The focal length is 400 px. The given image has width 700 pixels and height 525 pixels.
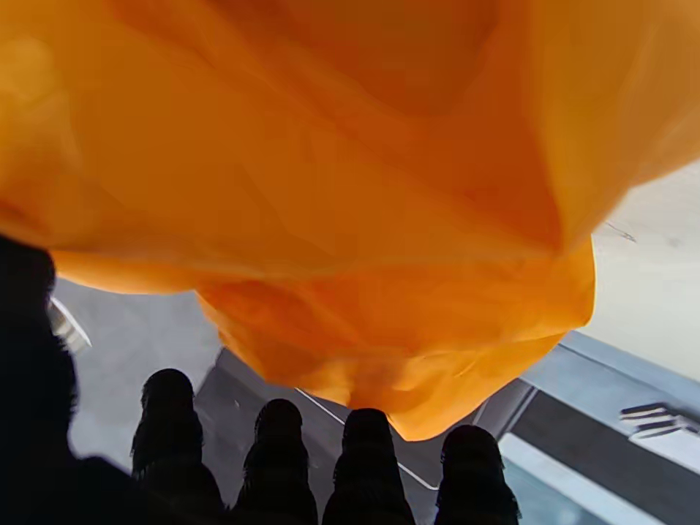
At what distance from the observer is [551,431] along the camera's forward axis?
0.469 m

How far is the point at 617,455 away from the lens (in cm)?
44.7

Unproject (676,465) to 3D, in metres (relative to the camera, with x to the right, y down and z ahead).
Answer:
(0.322, 0.202, 0.434)

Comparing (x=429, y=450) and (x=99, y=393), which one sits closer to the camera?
(x=429, y=450)

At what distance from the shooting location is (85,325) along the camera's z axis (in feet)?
2.312

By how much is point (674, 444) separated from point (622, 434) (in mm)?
41

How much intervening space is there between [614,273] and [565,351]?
18.8 centimetres

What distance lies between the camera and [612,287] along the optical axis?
0.350 meters

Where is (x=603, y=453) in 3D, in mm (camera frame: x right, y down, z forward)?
(263, 201, 451)

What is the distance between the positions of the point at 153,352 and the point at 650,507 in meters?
0.684

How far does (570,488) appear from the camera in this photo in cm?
44.9

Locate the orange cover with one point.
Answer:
(311,183)

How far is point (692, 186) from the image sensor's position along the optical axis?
215mm

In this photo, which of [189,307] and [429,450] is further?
[189,307]

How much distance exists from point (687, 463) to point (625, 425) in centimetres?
5.6

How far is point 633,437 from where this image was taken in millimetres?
447

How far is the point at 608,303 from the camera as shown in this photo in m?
0.382

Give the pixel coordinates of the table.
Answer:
[685,292]
